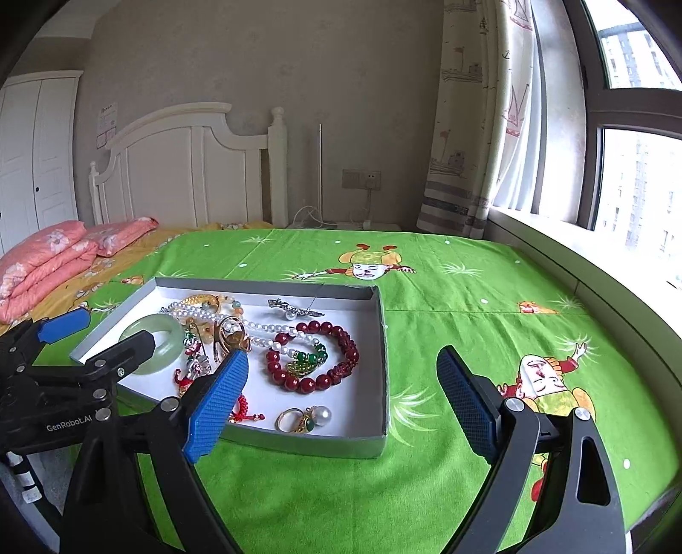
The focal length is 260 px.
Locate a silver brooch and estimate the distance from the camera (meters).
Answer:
[292,309], 0.256 meters

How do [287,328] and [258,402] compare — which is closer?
[258,402]

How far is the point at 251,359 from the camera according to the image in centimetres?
21.3

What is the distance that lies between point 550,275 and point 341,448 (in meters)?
0.472

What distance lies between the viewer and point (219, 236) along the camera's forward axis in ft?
1.780

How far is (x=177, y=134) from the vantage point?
1033 millimetres

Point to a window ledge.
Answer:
[593,275]

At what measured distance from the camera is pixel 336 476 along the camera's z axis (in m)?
0.126

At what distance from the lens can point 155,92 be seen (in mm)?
949

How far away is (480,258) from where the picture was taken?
0.439m

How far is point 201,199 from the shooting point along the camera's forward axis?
3.916ft

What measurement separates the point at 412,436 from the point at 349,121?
1213 mm

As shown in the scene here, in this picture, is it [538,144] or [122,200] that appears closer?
[538,144]

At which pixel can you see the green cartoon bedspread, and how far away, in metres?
[469, 298], 0.310 metres

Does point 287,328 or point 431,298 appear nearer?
point 287,328

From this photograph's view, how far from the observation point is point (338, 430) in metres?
0.155

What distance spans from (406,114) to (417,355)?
115.2 centimetres

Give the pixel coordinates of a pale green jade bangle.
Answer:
(160,337)

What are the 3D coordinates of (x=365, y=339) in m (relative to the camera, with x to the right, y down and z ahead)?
(0.021, 0.053, 0.239)

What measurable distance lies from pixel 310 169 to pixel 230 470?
1.207 m

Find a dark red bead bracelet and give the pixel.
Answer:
(307, 385)

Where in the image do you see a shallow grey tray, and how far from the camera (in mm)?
[382, 324], 213 mm

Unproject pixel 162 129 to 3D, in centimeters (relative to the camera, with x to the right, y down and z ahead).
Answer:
(-99.7, -84.1, 101.2)
